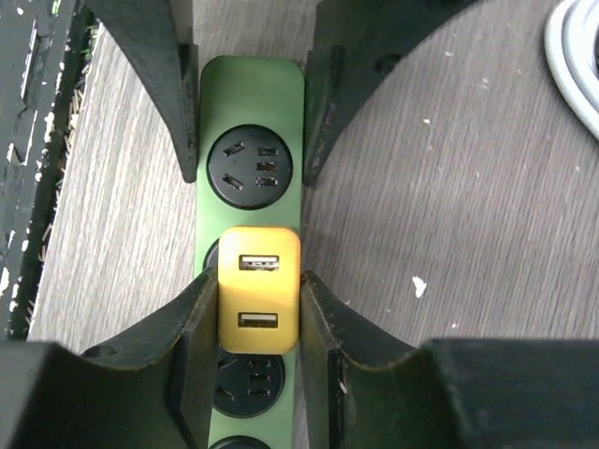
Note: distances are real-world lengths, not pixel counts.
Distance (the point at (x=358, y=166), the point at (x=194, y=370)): 14.6 cm
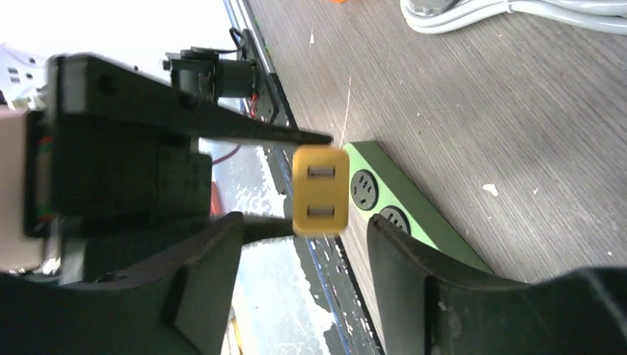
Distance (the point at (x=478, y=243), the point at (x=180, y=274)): 20.9 cm
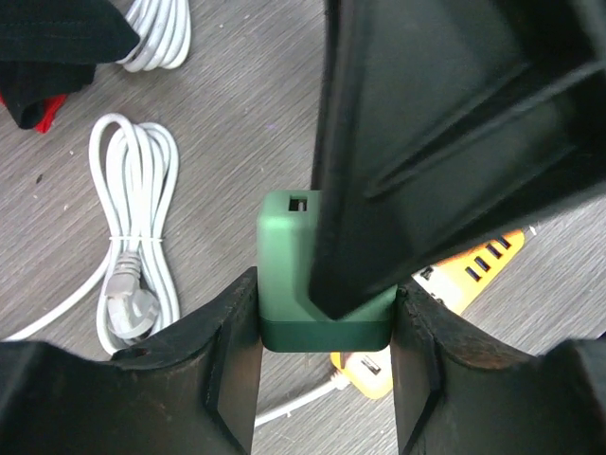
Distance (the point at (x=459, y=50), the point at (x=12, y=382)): 8.3 cm
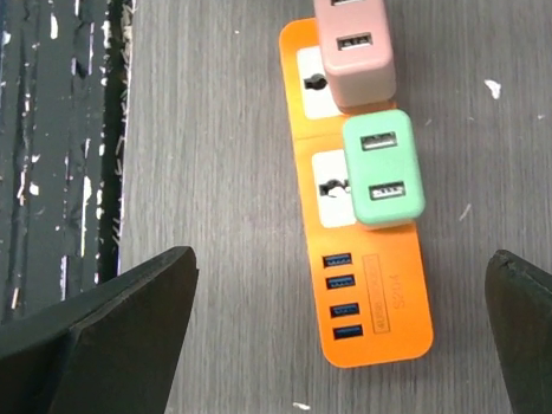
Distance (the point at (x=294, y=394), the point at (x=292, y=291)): 5.0 cm
